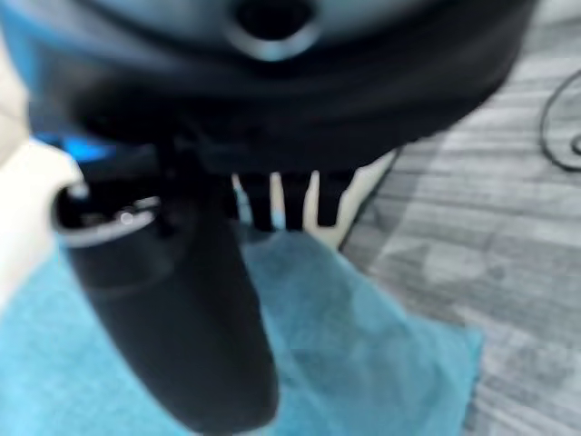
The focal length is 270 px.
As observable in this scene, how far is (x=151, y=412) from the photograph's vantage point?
0.337 feet

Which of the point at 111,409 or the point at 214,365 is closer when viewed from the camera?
the point at 214,365

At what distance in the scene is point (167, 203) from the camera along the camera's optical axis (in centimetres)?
6.0

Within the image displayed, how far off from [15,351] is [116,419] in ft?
0.180

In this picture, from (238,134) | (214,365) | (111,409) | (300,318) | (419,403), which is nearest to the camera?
(238,134)

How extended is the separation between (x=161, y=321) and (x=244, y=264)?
2.7 cm

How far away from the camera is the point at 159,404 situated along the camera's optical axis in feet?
0.272

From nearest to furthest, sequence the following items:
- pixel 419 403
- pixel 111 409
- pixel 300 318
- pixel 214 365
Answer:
pixel 214 365, pixel 111 409, pixel 300 318, pixel 419 403

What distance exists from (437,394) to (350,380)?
0.088 metres

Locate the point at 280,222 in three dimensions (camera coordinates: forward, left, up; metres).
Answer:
(0.168, 0.006, 0.003)

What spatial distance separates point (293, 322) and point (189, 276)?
0.097 meters

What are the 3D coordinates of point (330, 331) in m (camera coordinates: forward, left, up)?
(0.158, -0.024, -0.060)

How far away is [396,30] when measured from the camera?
43 mm

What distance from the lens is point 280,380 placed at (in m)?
0.141

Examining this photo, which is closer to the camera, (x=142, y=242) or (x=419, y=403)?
(x=142, y=242)

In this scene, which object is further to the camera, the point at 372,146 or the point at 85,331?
the point at 85,331

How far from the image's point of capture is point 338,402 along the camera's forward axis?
0.502 feet

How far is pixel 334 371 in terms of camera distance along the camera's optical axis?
154 millimetres

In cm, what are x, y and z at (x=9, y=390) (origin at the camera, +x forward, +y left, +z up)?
(10.7, 11.3, -6.6)

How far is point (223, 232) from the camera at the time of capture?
72 mm

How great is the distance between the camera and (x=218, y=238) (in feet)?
0.229

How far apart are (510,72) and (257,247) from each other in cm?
12.7

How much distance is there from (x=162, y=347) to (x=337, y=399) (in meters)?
0.121
